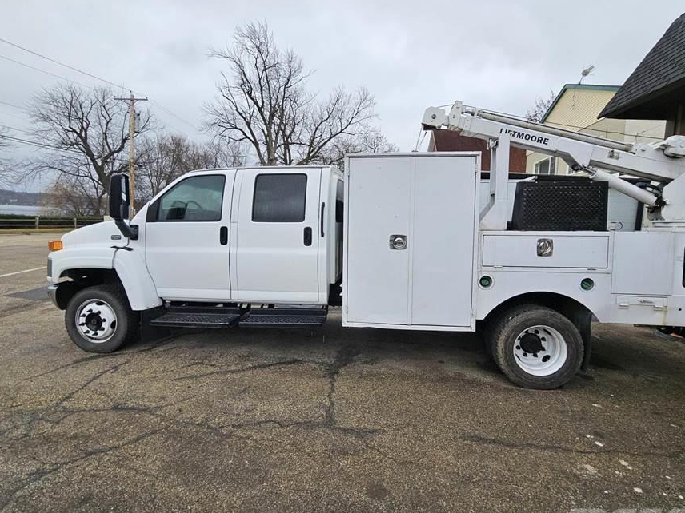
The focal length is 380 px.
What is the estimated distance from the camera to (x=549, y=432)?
303cm

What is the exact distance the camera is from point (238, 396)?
362 centimetres

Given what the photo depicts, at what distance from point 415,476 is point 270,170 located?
3409 mm

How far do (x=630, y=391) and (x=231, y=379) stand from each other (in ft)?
13.2

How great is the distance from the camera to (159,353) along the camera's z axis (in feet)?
15.5

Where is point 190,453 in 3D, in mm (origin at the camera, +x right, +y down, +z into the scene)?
(-1080, 1407, 2804)

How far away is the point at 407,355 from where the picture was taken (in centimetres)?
475

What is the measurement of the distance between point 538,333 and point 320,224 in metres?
2.55

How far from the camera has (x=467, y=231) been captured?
3.72m

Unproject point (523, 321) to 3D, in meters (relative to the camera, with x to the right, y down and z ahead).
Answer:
(1.78, 0.64, 3.69)

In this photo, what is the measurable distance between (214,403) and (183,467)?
2.81 feet

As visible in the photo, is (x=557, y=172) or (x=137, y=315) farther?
(x=557, y=172)

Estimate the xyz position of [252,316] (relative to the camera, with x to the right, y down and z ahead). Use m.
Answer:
(-1.03, 0.68, 4.45)

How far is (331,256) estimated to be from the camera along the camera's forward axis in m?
4.33

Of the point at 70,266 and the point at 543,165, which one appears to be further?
the point at 543,165

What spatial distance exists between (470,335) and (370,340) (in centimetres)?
153

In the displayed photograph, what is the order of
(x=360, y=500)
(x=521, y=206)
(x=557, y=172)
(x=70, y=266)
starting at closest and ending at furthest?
(x=360, y=500)
(x=521, y=206)
(x=70, y=266)
(x=557, y=172)

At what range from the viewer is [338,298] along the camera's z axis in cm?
464

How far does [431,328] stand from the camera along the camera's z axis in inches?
153

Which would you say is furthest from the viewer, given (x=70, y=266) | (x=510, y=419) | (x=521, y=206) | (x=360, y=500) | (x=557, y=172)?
(x=557, y=172)

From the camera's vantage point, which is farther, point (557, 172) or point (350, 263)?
point (557, 172)

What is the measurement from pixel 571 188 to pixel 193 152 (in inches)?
2109

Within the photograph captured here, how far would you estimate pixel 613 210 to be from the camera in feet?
16.4
